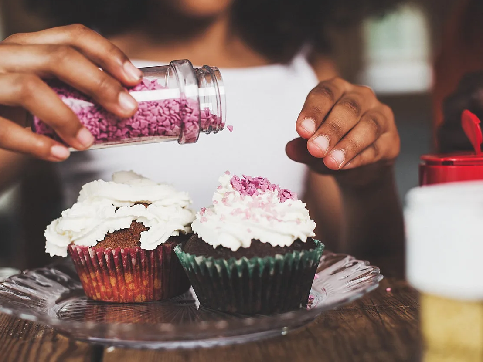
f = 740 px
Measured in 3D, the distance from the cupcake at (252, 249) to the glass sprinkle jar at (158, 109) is 86 mm.
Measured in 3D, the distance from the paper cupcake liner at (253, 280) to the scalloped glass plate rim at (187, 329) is 59 mm.
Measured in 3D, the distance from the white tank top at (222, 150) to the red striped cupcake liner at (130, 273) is 214 mm.
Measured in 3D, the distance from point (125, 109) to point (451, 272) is 164 mm.
